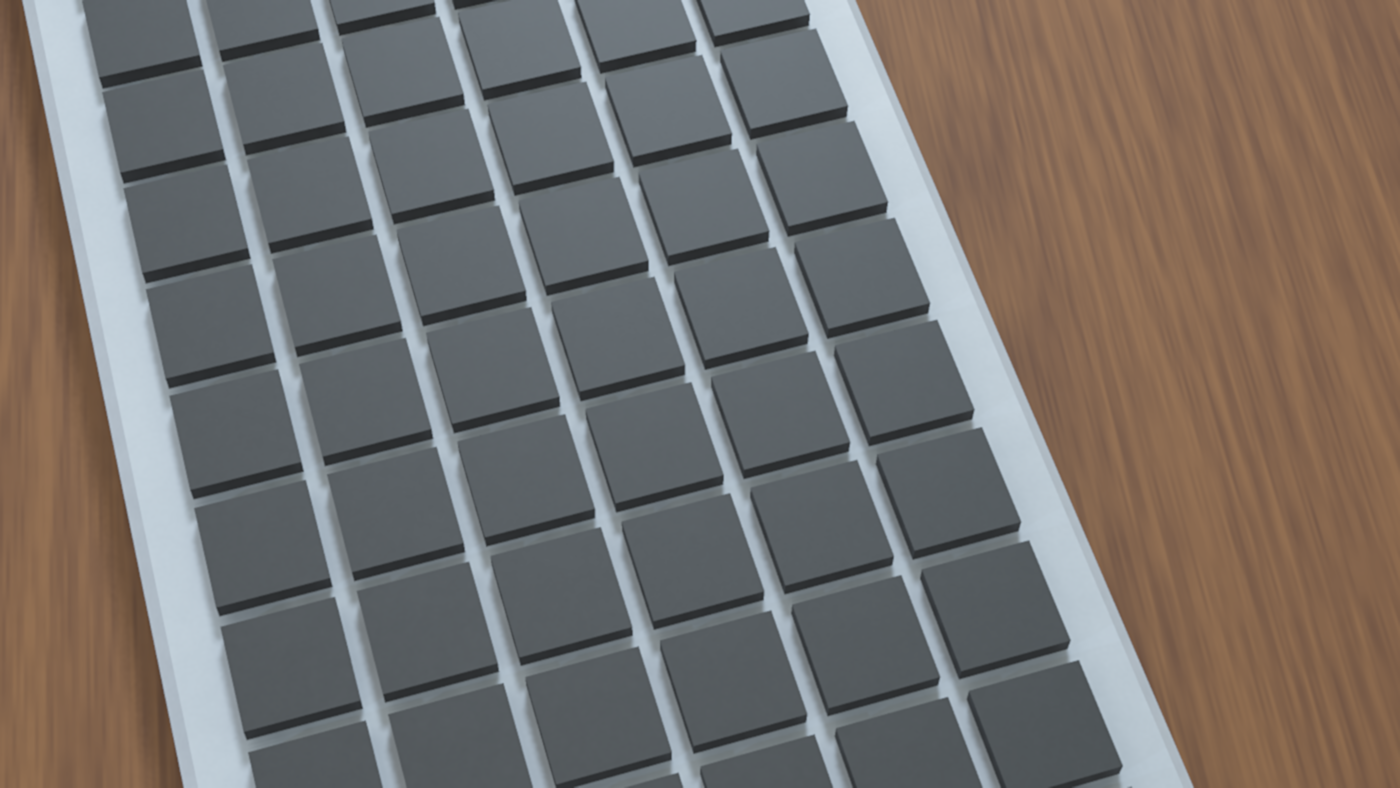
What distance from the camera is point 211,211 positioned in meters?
0.356

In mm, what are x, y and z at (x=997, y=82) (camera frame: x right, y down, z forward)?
(50, -52, 392)

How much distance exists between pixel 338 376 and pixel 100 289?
4.1cm

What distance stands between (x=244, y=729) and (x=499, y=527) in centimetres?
4.5

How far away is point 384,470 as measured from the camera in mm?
334

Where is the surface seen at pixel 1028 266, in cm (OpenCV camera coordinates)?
(5.2, -2.0, 37.3)

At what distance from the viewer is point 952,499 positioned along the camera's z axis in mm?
333

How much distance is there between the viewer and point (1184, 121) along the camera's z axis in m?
0.388

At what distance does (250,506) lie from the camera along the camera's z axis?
331mm

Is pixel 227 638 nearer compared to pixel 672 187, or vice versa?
pixel 227 638

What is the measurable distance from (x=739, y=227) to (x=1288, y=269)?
3.53 inches

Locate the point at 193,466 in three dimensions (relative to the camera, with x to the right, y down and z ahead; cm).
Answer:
(-7.2, 1.0, 33.4)

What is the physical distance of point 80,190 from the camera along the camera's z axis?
1.184 feet

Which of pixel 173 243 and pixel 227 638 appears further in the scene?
pixel 173 243

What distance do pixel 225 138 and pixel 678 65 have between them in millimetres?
72

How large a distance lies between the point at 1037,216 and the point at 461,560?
11.3 cm

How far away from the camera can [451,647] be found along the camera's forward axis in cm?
32.0

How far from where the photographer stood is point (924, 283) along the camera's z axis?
355mm

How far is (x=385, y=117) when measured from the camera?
367 mm

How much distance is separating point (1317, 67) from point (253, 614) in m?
0.198
